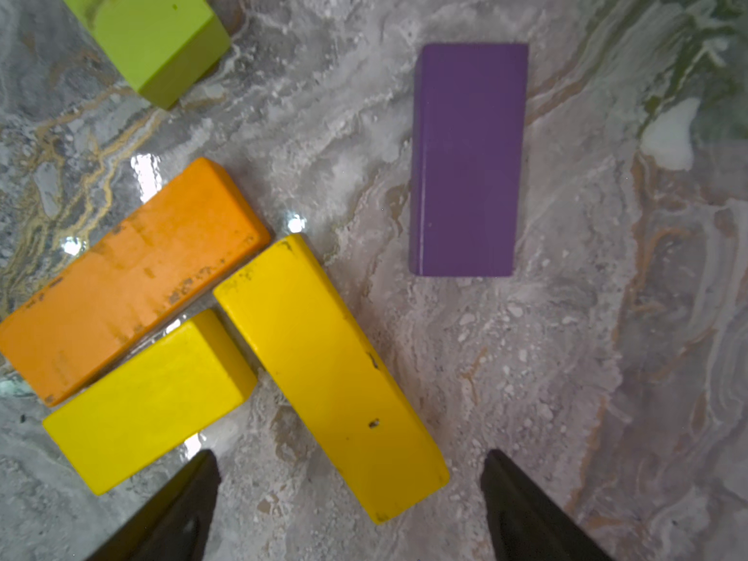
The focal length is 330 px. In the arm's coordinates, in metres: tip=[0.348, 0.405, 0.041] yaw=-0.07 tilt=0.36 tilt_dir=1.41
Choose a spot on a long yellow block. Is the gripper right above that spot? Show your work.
Long yellow block: at (328, 376)
Where the gripper would land: (346, 448)
Error right in the image ≈ -0.006 m
Error up in the image ≈ 0.023 m
Image right, in the arm's axes = (cos(yaw), sin(yaw)) = (cos(-0.07), sin(-0.07)) = (0.998, -0.070)
Image up, in the arm's axes = (-sin(yaw), cos(yaw)) = (0.070, 0.998)
Move = error right × image right + error up × image up = -0.006 × (0.998, -0.070) + 0.023 × (0.070, 0.998) = (-0.004, 0.023) m
Goal = tip + move = (0.348, 0.405) + (-0.004, 0.023) = (0.344, 0.428) m
Distance to move = √((-0.004)² + 0.023²) = 0.023 m
Lined up (within 0.02 m)? 0.023 ≥ 0.02, so no
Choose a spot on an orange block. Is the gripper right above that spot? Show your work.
Orange block: at (128, 281)
Where the gripper would land: (346, 448)
Error right in the image ≈ -0.066 m
Error up in the image ≈ 0.051 m
Image right, in the arm's axes = (cos(yaw), sin(yaw)) = (cos(-0.07), sin(-0.07)) = (0.998, -0.070)
Image up, in the arm's axes = (-sin(yaw), cos(yaw)) = (0.070, 0.998)
Move = error right × image right + error up × image up = -0.066 × (0.998, -0.070) + 0.051 × (0.070, 0.998) = (-0.062, 0.056) m
Goal = tip + move = (0.348, 0.405) + (-0.062, 0.056) = (0.286, 0.461) m
Distance to move = √((-0.062)² + 0.056²) = 0.084 m
Lined up (within 0.02 m)? 0.084 ≥ 0.02, so no
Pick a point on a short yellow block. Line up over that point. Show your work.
Short yellow block: at (148, 401)
Where the gripper would land: (346, 448)
Error right in the image ≈ -0.062 m
Error up in the image ≈ 0.015 m
Image right, in the arm's axes = (cos(yaw), sin(yaw)) = (cos(-0.07), sin(-0.07)) = (0.998, -0.070)
Image up, in the arm's axes = (-sin(yaw), cos(yaw)) = (0.070, 0.998)
Move = error right × image right + error up × image up = -0.062 × (0.998, -0.070) + 0.015 × (0.070, 0.998) = (-0.061, 0.019) m
Goal = tip + move = (0.348, 0.405) + (-0.061, 0.019) = (0.287, 0.424) m
Distance to move = √((-0.061)² + 0.019²) = 0.064 m
Lined up already (within 0.02 m)? 0.064 ≥ 0.02, so no
